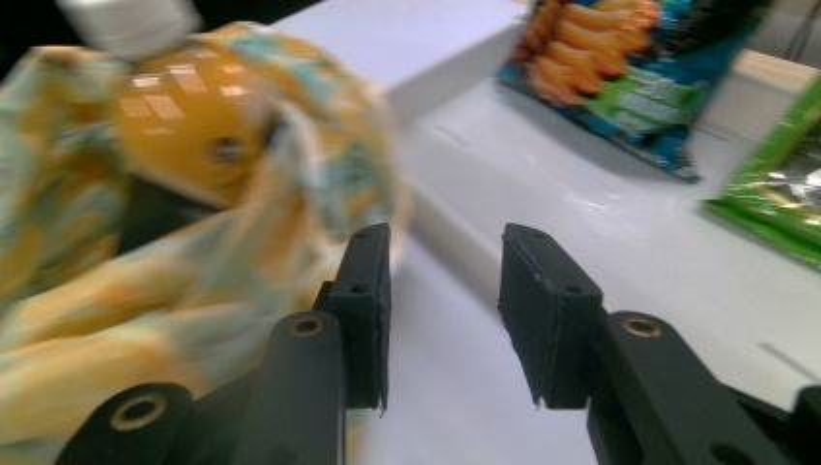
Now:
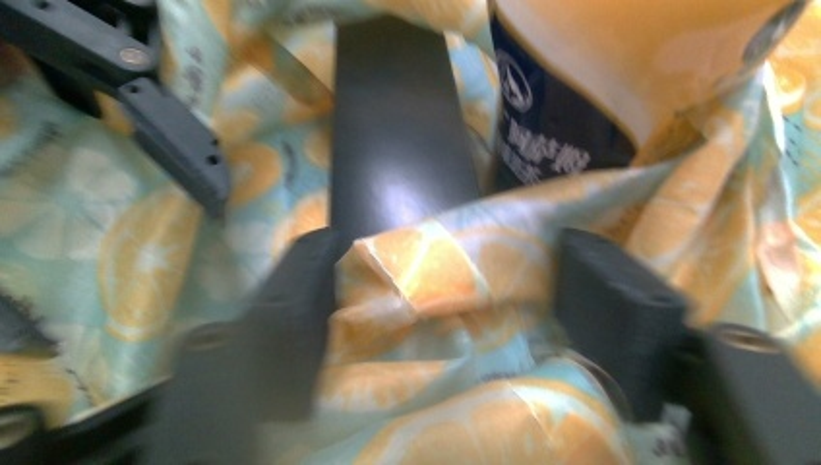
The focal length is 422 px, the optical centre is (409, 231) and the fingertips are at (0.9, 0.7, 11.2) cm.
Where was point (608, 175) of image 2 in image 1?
[214, 216]
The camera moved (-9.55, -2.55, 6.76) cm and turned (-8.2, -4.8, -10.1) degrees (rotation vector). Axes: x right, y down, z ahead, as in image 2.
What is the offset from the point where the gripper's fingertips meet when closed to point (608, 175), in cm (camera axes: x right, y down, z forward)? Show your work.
Same point in image 1: (214, 216)
Lens distortion: small
With the camera's turn undone = (214, 216) rotated by (8.2, 4.8, 10.1) degrees = (263, 126)
Parallax in x = 263 - 608 = -345 px
Pixels from centre = 263 - 409 = -146 px
Depth = (focal length * move right - pixels from centre * move ahead) / parallax = (422 * (-9.55) - (-146) * 6.76) / (-345) = (-4030.1 - (-986.96)) / (-345) = -3043.14 / (-345) = 8.8 cm
Right of the camera = (x - centre x) * depth / focal length = (608 - 409) * 8.8 / 422 = 4.1 cm
Down from the camera = (y - centre y) * depth / focal length = (175 - 231) * 8.8 / 422 = -1.2 cm
From the fingertips = (right, down, depth) - fingertips = (4.1, -1.2, 8.8) - (0.9, 0.7, 11.2) = (3.2, -1.9, -2.4) cm
Would the fingertips close on that exact spot? no
